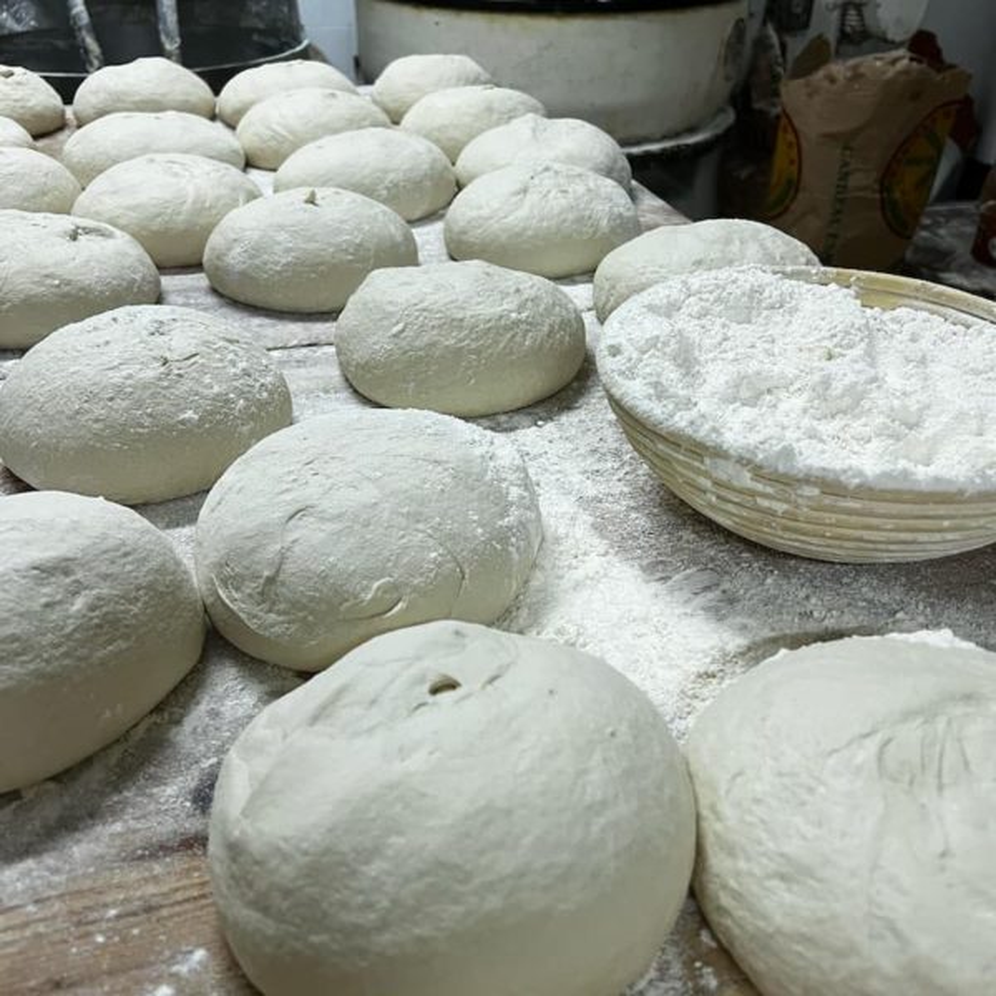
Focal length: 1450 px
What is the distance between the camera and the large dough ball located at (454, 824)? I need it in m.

0.595m.

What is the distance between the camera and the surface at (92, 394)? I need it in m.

0.868m.

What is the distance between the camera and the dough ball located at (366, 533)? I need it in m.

0.761m.

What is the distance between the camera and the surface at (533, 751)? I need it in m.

0.617m.

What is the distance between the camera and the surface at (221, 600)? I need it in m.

0.767m.

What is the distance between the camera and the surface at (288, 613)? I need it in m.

0.747m.

